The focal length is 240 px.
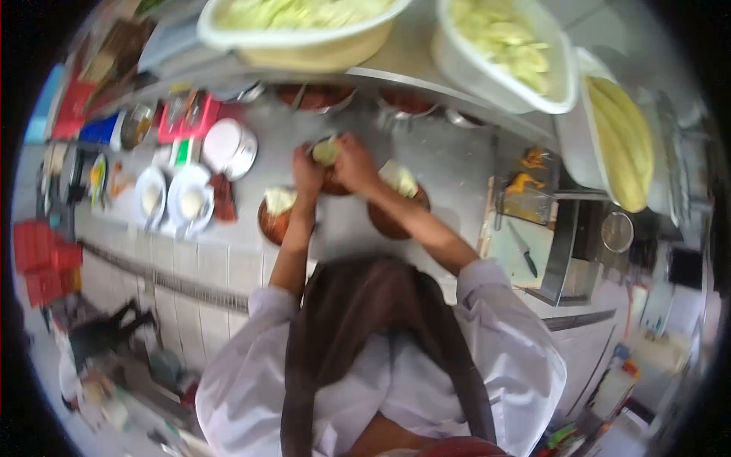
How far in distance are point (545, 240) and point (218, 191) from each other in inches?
46.72

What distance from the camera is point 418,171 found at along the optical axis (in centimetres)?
70.5

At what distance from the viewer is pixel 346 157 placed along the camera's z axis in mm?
451

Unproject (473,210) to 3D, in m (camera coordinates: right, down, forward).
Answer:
(0.333, -0.088, 0.709)

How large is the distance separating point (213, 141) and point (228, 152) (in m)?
0.073

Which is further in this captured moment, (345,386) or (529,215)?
(529,215)

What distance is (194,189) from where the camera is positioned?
0.581 m

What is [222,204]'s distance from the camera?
632 mm

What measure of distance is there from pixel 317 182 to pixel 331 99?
10.31 inches

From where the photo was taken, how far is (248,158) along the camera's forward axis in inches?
24.21

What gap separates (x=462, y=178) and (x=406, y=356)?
24.63 inches

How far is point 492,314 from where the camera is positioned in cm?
24.9

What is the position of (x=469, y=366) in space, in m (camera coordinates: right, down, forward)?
(0.098, 0.128, 0.192)

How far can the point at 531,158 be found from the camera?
691 millimetres

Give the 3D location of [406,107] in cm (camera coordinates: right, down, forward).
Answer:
(9.4, -34.9, 55.5)

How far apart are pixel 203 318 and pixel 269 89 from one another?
185.2 cm

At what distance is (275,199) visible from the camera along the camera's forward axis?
0.634 meters

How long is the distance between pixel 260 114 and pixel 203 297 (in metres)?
1.684

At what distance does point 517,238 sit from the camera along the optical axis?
725 mm
